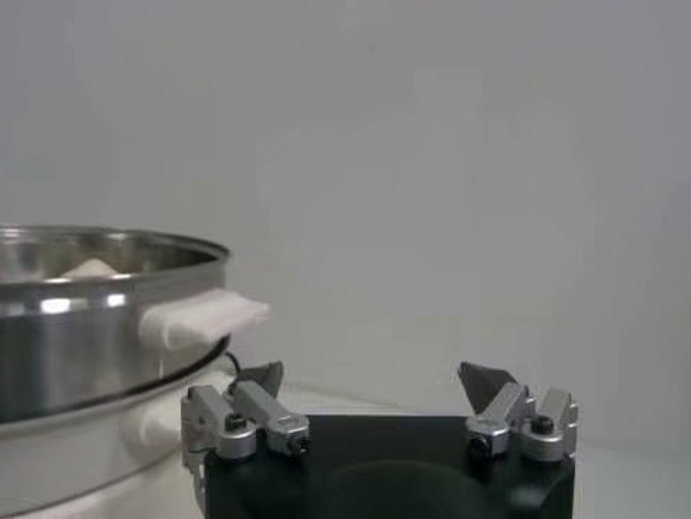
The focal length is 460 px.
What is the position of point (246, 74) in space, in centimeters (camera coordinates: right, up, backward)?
(-13.6, 25.4, -63.6)

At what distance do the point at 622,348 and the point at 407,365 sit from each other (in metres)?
0.253

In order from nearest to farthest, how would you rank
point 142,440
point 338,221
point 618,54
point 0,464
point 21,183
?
point 0,464 → point 142,440 → point 618,54 → point 338,221 → point 21,183

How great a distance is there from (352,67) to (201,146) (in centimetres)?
24.3

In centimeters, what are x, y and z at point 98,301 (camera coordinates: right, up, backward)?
(-13.3, -2.3, -24.9)

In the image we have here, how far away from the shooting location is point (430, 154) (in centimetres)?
57.1

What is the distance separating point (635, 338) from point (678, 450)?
139 millimetres

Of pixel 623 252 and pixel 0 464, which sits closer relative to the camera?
pixel 0 464

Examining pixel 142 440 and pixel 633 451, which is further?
pixel 633 451

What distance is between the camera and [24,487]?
24.3 centimetres

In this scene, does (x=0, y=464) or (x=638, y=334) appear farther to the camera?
(x=638, y=334)

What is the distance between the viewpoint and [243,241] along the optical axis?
0.661 meters

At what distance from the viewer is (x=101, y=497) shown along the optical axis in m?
0.269

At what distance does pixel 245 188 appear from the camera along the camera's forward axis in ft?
2.142

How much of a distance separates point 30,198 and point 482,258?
0.726m

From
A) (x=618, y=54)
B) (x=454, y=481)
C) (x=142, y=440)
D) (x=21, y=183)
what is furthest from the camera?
(x=21, y=183)

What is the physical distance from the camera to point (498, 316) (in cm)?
56.3

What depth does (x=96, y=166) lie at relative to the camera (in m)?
0.724

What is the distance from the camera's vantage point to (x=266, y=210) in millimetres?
647

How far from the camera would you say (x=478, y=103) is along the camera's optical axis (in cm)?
54.7

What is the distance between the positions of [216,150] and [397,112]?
0.263 m

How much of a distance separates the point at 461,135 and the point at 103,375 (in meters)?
0.459

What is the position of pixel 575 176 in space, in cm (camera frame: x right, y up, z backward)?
(26.1, 9.4, -52.0)
